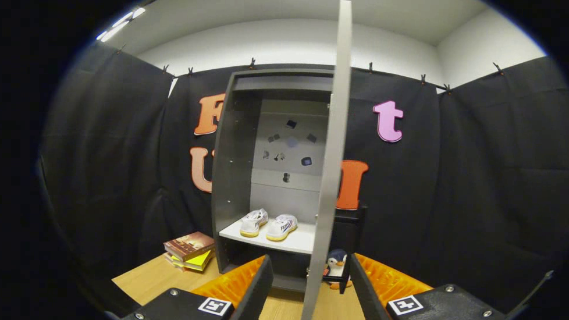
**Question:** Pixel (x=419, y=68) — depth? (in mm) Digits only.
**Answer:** 991

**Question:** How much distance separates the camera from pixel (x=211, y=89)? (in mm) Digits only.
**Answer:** 1074

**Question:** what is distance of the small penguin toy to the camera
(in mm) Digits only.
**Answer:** 622

